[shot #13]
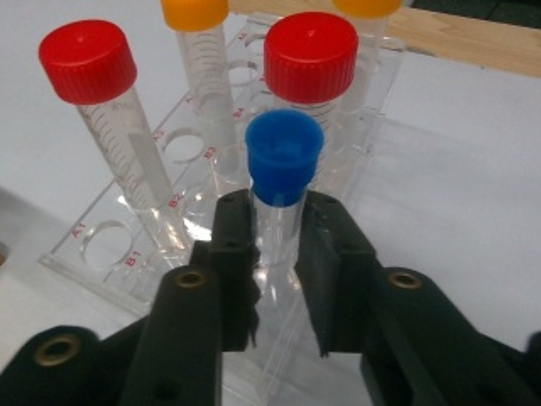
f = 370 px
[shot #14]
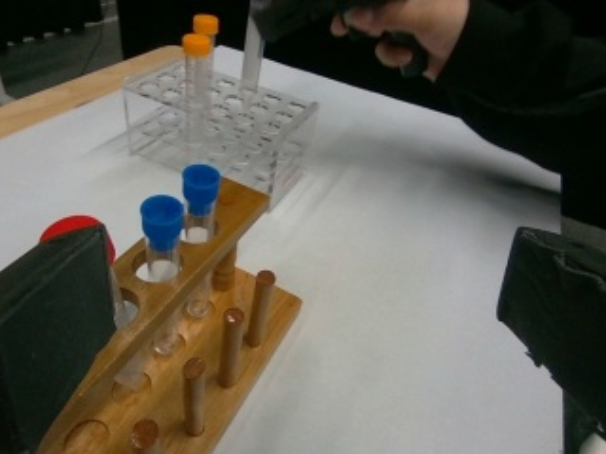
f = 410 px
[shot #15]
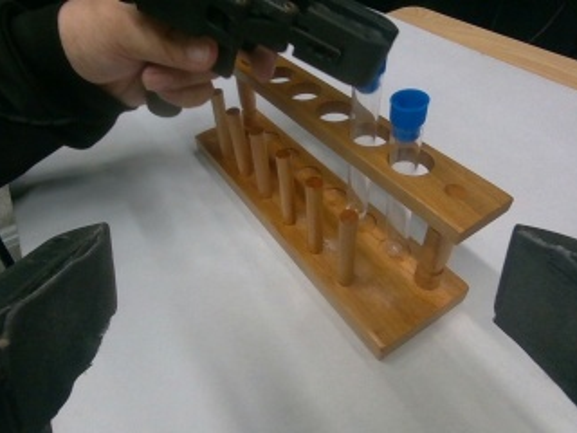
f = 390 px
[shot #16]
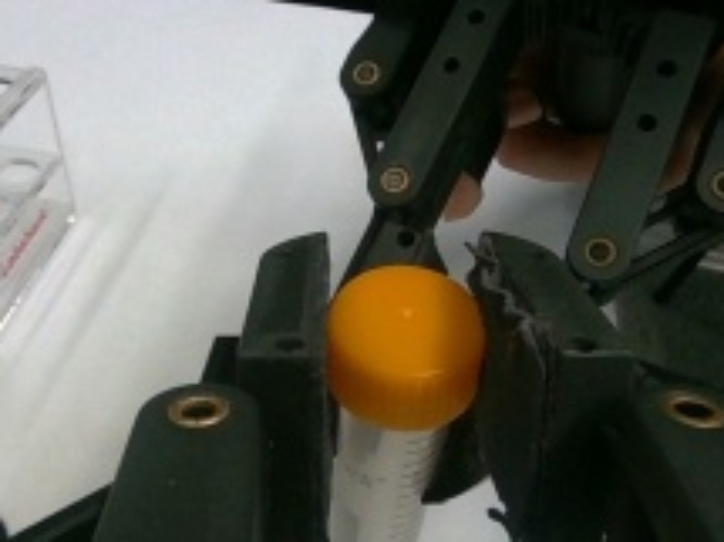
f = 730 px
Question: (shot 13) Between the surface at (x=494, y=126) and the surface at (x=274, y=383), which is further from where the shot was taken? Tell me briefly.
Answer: Farther: the surface at (x=494, y=126)

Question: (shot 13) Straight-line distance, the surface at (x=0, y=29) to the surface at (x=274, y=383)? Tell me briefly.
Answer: ~396 millimeters

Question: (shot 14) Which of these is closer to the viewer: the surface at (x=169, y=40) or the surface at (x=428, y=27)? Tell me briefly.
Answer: The surface at (x=428, y=27), by the look of it.

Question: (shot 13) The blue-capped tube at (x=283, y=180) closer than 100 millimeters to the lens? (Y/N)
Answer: Y

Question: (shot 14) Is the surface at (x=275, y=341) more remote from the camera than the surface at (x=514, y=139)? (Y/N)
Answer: N

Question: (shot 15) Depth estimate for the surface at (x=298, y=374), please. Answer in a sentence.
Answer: The depth is 215 millimeters.

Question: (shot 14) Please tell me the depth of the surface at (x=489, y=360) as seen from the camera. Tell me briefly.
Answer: Somewhere near 278 millimeters.

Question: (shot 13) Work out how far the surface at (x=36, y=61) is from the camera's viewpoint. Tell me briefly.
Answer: 298 millimeters.

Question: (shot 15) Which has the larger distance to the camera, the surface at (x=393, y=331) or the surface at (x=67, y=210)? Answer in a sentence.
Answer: It would be the surface at (x=67, y=210).

